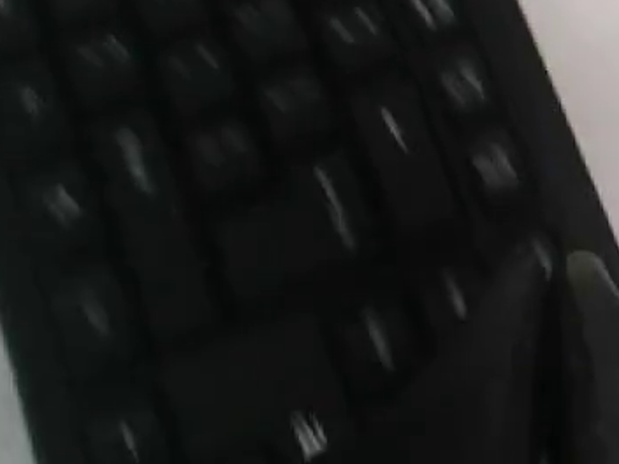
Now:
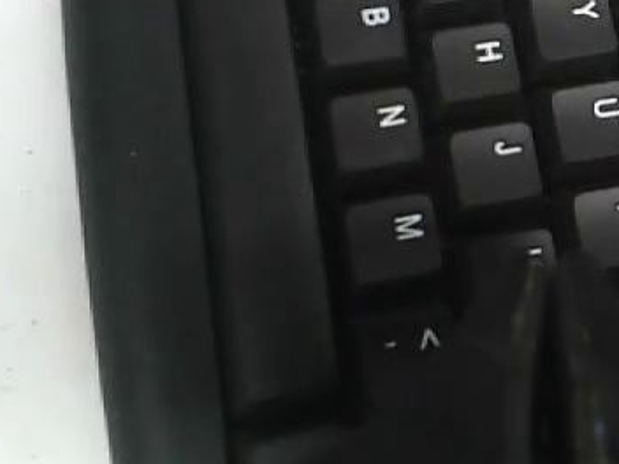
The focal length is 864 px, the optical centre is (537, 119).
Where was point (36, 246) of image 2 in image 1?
out of view
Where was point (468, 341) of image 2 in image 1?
on the gripper
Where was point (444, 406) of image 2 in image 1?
on the gripper
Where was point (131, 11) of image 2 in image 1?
out of view
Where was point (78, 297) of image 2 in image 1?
out of view
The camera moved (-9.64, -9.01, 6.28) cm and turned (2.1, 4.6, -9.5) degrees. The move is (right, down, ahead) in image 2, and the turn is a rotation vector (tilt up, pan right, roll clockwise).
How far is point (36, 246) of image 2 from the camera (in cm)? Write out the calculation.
Match in image 1: out of view, so can't triangulate
Estimated depth ≈ 15.4 cm
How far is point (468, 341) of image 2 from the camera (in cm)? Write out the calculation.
Match in image 1: it moves with the camera, so can't triangulate
Estimated depth ≈ 8.9 cm
